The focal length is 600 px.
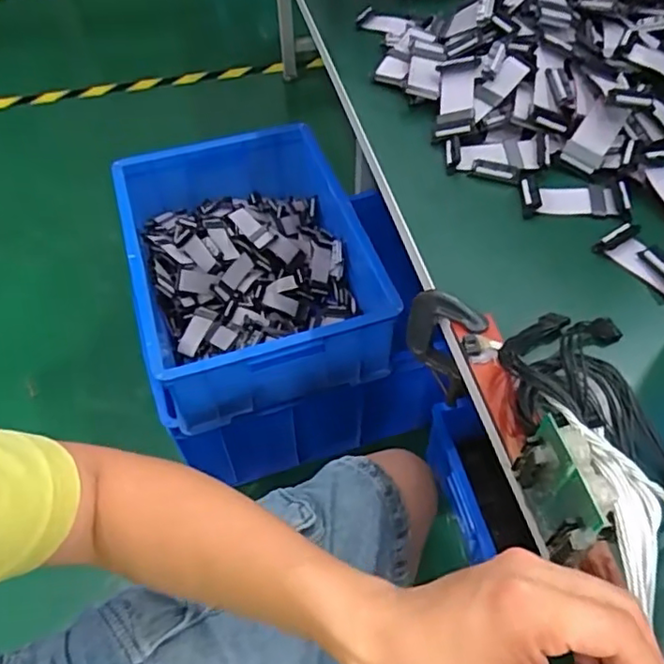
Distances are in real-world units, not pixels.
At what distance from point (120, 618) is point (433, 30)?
0.653 m

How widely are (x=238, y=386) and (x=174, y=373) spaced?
0.337 feet

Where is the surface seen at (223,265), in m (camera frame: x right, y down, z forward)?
(-0.178, -0.108, 0.987)

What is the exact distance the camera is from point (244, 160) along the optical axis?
3.580ft

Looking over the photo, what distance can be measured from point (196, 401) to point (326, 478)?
1.092ft

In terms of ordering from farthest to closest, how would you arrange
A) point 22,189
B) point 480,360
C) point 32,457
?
point 22,189 > point 480,360 > point 32,457

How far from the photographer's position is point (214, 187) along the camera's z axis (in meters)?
1.111

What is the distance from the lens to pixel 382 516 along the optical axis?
0.572 metres

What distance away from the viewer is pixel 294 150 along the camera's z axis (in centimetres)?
110.0

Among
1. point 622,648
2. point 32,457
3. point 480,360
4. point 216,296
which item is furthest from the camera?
point 216,296

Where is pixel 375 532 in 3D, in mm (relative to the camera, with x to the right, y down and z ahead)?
(41, 187, 563)

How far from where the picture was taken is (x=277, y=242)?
1031 millimetres

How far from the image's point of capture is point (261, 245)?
102.8cm

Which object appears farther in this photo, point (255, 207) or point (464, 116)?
point (255, 207)

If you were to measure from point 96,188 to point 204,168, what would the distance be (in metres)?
0.581

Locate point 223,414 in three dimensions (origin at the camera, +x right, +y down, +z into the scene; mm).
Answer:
(-168, 127, 933)

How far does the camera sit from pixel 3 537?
323mm

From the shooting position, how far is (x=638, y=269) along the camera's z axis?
0.480 metres

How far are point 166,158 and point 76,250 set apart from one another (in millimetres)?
657

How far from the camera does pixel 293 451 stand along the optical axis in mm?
1133

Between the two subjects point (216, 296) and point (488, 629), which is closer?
point (488, 629)

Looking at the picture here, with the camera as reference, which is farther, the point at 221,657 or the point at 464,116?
the point at 464,116

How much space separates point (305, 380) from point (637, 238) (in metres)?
0.519
